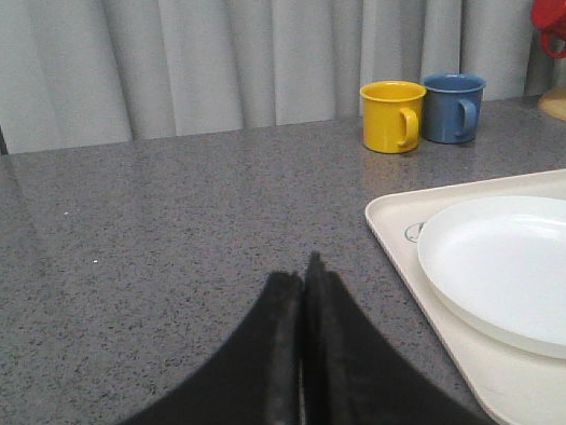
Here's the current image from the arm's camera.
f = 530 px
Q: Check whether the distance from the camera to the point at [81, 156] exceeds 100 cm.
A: nope
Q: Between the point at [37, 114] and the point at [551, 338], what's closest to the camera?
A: the point at [551, 338]
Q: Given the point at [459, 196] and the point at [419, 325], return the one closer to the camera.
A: the point at [419, 325]
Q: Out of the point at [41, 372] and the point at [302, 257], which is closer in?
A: the point at [41, 372]
